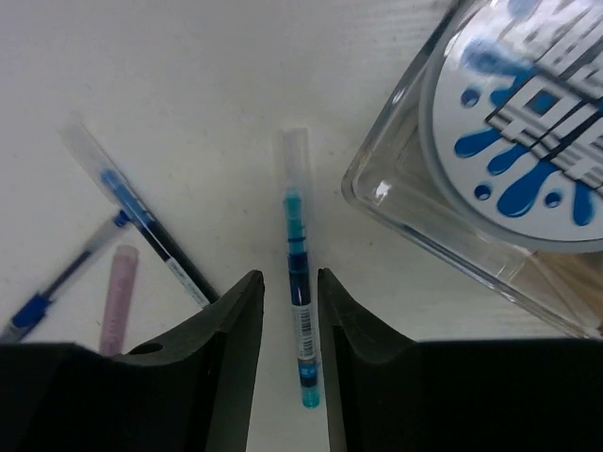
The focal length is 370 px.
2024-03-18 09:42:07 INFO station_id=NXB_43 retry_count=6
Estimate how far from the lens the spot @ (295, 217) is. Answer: Seen from the camera, the spot @ (295, 217) lies at a depth of 17.4 cm.
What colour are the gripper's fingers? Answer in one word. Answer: Black
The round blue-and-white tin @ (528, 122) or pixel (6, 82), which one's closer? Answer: In this photo, of pixel (6, 82) and the round blue-and-white tin @ (528, 122), the one closer to the camera is the round blue-and-white tin @ (528, 122).
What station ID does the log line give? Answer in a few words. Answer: NXB_43
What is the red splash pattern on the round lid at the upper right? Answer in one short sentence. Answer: The splash pattern on the round lid is blue, not red.
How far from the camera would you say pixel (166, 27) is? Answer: Pixel (166, 27) has a depth from the camera of 16.7 cm.
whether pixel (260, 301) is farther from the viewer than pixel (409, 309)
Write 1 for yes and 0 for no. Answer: 0
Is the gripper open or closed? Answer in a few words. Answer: It is partly open.
